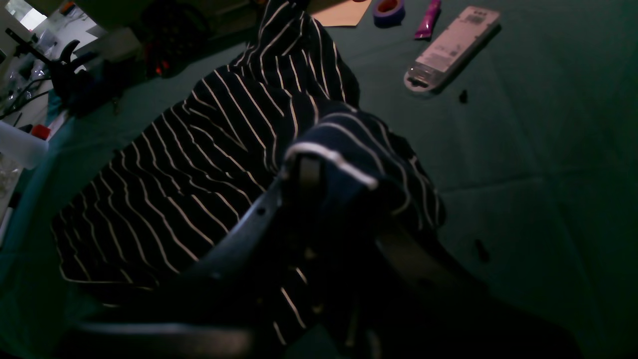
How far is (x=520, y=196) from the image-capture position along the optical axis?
0.28 m

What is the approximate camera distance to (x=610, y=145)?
26.8cm

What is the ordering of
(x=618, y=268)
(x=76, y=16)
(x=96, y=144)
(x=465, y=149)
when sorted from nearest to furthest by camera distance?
(x=618, y=268)
(x=465, y=149)
(x=96, y=144)
(x=76, y=16)

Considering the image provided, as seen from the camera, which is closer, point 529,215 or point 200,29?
point 529,215

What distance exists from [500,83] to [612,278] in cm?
23.1

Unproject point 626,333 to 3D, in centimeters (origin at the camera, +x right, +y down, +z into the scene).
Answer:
(24.1, 12.1, 20.7)

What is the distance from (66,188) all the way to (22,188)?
0.527 feet

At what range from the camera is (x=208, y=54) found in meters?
0.57

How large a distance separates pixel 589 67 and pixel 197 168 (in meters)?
0.51

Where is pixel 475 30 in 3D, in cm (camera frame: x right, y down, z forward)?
(21.4, -20.4, 37.1)

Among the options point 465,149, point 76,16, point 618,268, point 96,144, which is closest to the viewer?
point 618,268

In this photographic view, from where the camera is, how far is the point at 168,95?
21.64 inches

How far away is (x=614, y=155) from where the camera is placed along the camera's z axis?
0.864 feet

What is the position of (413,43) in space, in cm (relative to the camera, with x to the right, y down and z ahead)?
(14.0, -20.2, 40.4)

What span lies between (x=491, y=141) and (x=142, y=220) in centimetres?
47.5

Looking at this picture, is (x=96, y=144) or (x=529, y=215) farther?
(x=96, y=144)

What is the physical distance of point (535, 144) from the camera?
0.29m

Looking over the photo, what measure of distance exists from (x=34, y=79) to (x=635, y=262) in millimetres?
1343

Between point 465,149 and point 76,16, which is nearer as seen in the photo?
point 465,149

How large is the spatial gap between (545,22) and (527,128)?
17.1 cm

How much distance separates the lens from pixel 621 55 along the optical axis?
11.94 inches

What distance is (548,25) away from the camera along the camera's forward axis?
0.35m

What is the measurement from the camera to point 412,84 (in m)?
0.37
